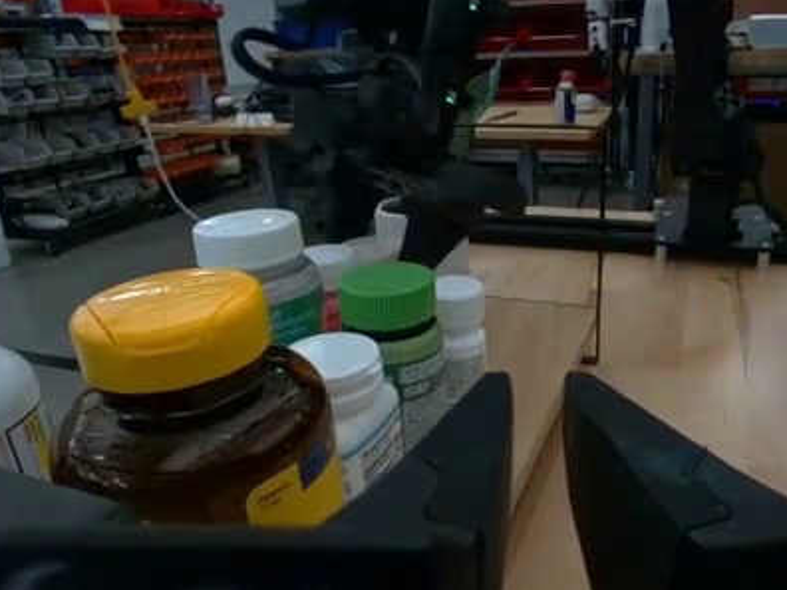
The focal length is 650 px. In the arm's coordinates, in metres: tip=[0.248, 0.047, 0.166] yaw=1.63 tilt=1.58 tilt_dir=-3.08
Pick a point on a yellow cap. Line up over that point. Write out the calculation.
Yellow cap: pixel (169, 330)
Where the gripper would land: below the picture
Offset right in the picture ≈ -0.086 m
Offset up in the picture ≈ 0.042 m
Picture right, in the arm's axes = (cos(yaw), sin(yaw)) = (cos(1.63), sin(1.63)) = (-0.059, 0.998)
Picture up, in the arm's axes = (-sin(yaw), cos(yaw)) = (-0.998, -0.059)
Move = offset right · picture right + offset up · picture up = -0.086 · (-0.059, 0.998) + 0.042 · (-0.998, -0.059) = (-0.037, -0.088) m
Goal = tip + move = (0.248, 0.047) + (-0.037, -0.088) = (0.211, -0.041) m
Length of the move = √((-0.037)² + (-0.088)²) = 0.095 m
Lined up to begin with (within 0.02 m)? 0.095 ≥ 0.02, so no
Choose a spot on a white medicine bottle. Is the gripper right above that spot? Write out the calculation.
White medicine bottle: pixel (460, 291)
Where the gripper would land: below the picture
Offset right in the picture ≈ -0.026 m
Offset up in the picture ≈ 0.205 m
Picture right, in the arm's axes = (cos(yaw), sin(yaw)) = (cos(1.63), sin(1.63)) = (-0.059, 0.998)
Picture up, in the arm's axes = (-sin(yaw), cos(yaw)) = (-0.998, -0.059)
Move = offset right · picture right + offset up · picture up = -0.026 · (-0.059, 0.998) + 0.205 · (-0.998, -0.059) = (-0.203, -0.038) m
Goal = tip + move = (0.248, 0.047) + (-0.203, -0.038) = (0.045, 0.009) m
Length of the move = √((-0.203)² + (-0.038)²) = 0.207 m
Lined up (within 0.02 m)? 0.207 ≥ 0.02, so no
